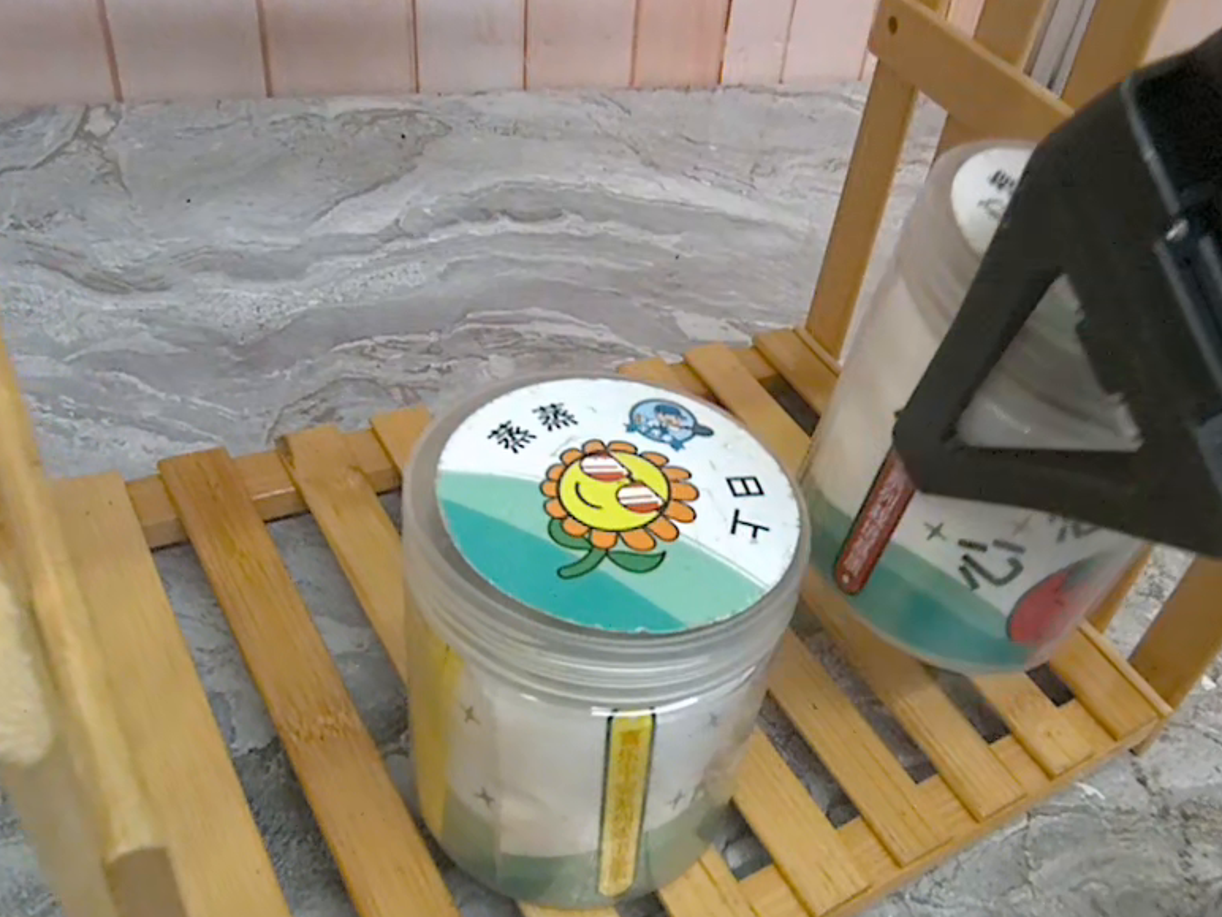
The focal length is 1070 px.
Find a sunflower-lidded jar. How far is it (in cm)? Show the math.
Location: (600, 513)
Endpoints: (603, 377), (603, 903)
Apparent span = 903 - 377 = 526 px
Physical span ≈ 11.0 cm
Depth = focal length · physical span / apparent span = 1070 · 11.0 / 526 = 22.4 cm
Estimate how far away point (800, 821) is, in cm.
27.6
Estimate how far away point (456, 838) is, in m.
0.241
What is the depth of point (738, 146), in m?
0.575
